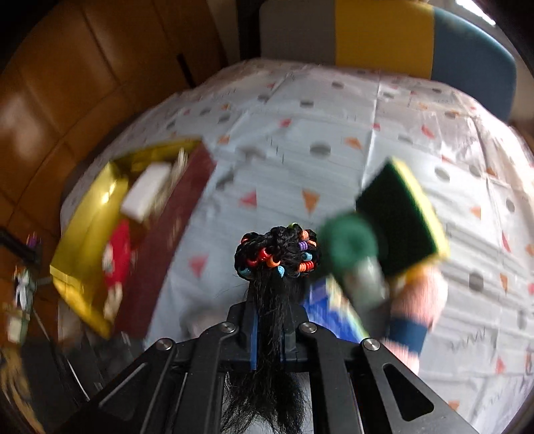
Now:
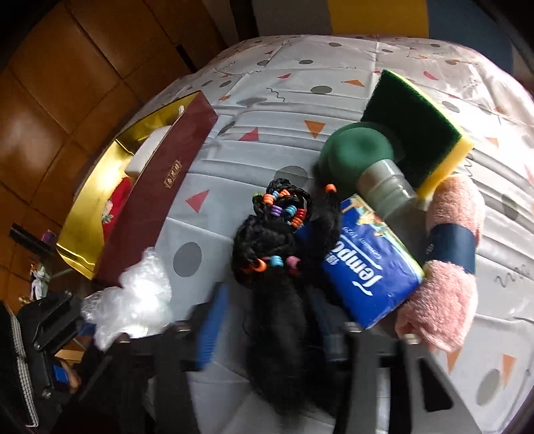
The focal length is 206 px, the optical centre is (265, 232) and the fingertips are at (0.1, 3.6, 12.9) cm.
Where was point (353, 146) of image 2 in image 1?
[344, 243]
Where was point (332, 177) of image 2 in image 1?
[322, 265]
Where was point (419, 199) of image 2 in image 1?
[390, 288]
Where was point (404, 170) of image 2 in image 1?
[383, 263]
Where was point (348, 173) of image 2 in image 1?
[336, 268]
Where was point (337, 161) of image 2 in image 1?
[328, 256]
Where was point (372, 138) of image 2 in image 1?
[362, 237]
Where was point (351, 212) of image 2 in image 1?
[324, 301]
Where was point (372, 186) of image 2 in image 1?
[353, 283]
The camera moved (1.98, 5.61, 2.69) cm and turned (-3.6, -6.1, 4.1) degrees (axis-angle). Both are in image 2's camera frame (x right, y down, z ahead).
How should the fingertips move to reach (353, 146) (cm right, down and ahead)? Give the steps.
Match in image 1: (344, 243)
Lens distortion: too large to triangulate
Estimated depth ≈ 13.2 cm
Right of the camera ≈ 6.5 cm
Down from the camera ≈ -6.4 cm
From the fingertips = (right, down, depth) - fingertips = (6.5, -6.4, 13.2) - (0.1, 3.6, 12.9) = (6.4, -10.0, 0.3) cm
Would the fingertips close on that exact spot? no
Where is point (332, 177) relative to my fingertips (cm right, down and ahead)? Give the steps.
Match in image 1: (322, 265)
Lens distortion: small
Corrected for the turn = (322, 265) rotated by (3.6, 6.1, -4.1) degrees = (348, 248)
Parallax in y = 248 - 177 = 71 px
Pixels from centre = 248 - 232 = 16 px
Depth = (focal length · move down - pixels from centre · move ahead) / parallax = (206 · 5.61 - 16 · 2.69) / 71 = (1155.66 - 43.04) / 71 = 1112.62 / 71 = 15.7 cm
Right of the camera ≈ 5.5 cm
Down from the camera ≈ -4.5 cm
From the fingertips = (right, down, depth) - fingertips = (5.5, -4.5, 15.7) - (0.1, 3.6, 12.9) = (5.4, -8.1, 2.8) cm
Would the fingertips close on that exact spot? no
